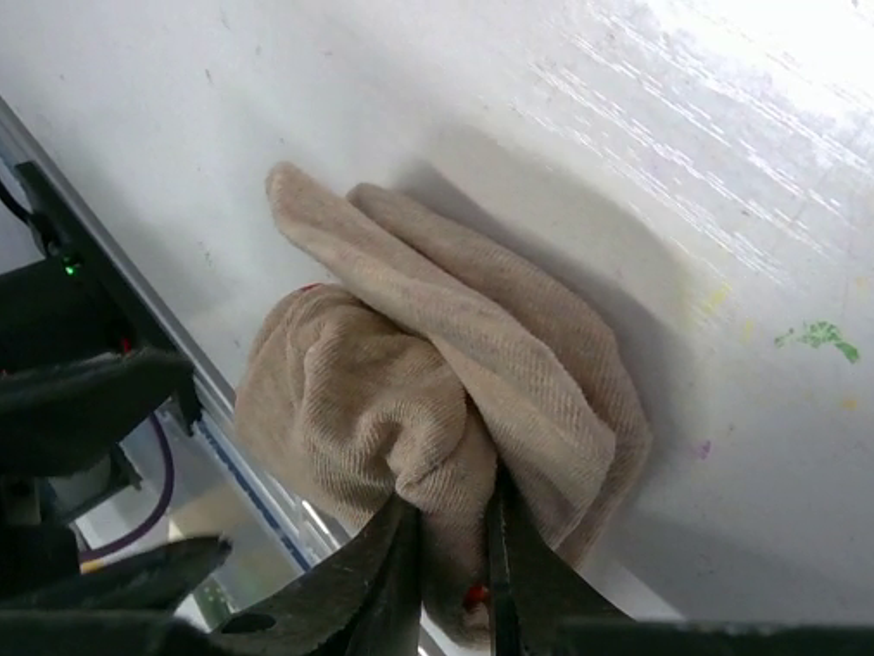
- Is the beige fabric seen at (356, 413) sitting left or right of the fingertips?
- left
